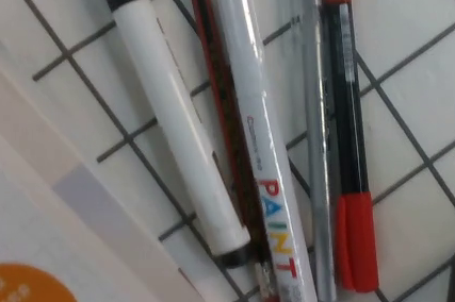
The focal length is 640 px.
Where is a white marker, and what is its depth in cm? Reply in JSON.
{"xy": [172, 131], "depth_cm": 24.8}
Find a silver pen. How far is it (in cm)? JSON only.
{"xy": [314, 135], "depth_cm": 25.8}
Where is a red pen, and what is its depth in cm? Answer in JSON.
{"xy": [344, 127], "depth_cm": 25.6}
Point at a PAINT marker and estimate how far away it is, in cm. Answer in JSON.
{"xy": [267, 190], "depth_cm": 25.2}
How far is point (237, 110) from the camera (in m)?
0.257
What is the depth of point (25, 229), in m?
0.216
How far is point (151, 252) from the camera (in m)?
0.257
